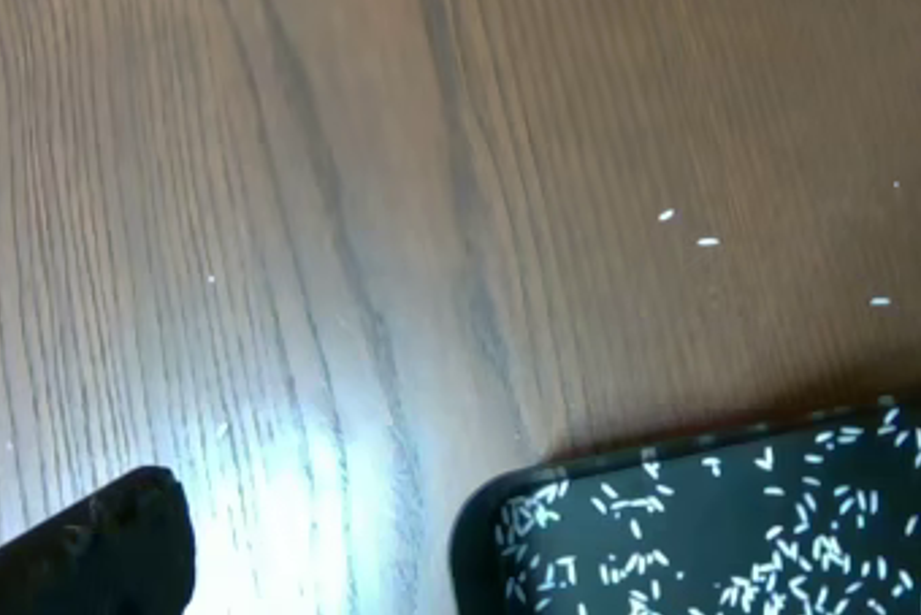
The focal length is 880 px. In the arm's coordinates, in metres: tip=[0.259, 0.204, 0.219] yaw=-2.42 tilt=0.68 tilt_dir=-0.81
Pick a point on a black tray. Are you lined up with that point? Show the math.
Black tray: pixel (627, 551)
Where the gripper would land if lowered vertically: (572, 429)
Error right in the image ≈ 0.019 m
Error up in the image ≈ -0.042 m
Image right, in the arm's axes = (cos(yaw), sin(yaw)) = (cos(-2.42), sin(-2.42)) = (-0.751, -0.661)
Image up, in the arm's axes = (-sin(yaw), cos(yaw)) = (0.661, -0.751)
Move = error right · image right + error up · image up = 0.019 · (-0.751, -0.661) + (-0.042) · (0.661, -0.751) = (-0.042, 0.019) m
Target = tip + move = (0.259, 0.204) + (-0.042, 0.019) = (0.217, 0.223) m
Distance to move = √((-0.042)² + 0.019²) = 0.046 m
Lined up (within 0.02 m)? 0.046 ≥ 0.02, so no
